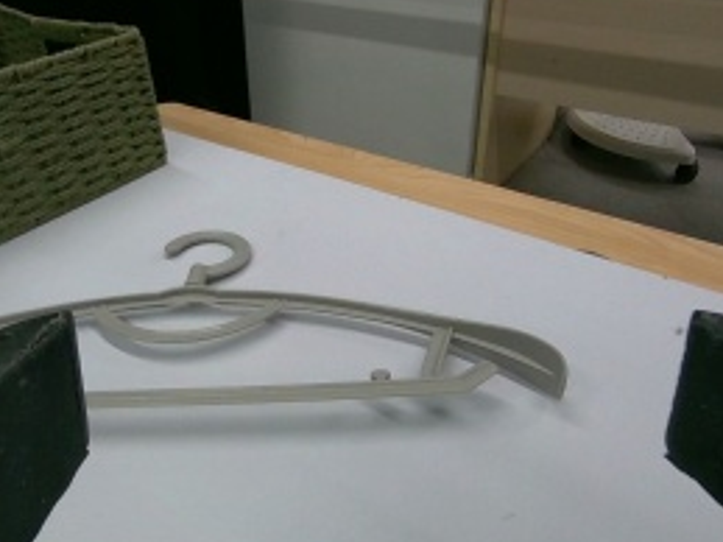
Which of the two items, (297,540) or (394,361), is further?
(394,361)

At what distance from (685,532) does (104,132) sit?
0.478 meters

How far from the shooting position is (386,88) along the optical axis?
1.607m

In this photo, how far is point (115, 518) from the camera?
0.853 ft

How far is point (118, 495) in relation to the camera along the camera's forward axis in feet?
0.885

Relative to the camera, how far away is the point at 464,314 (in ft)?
1.237

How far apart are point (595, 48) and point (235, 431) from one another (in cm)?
131.4

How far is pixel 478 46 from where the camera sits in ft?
4.767

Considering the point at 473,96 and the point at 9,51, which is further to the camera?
the point at 473,96

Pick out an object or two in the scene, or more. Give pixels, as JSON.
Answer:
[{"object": "grey hanger", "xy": [191, 305]}]

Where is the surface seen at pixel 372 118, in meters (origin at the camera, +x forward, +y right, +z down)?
(1.670, 0.028, -0.412)

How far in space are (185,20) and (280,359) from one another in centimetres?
133.8

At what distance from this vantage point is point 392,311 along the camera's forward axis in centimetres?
36.3

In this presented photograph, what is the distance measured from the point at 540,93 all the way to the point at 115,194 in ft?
3.891

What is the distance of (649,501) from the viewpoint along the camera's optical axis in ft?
0.890

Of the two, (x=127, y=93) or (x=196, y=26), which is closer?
(x=127, y=93)

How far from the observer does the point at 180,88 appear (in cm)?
151.2

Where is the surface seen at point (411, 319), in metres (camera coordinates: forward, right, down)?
(0.357, 0.029, 0.029)
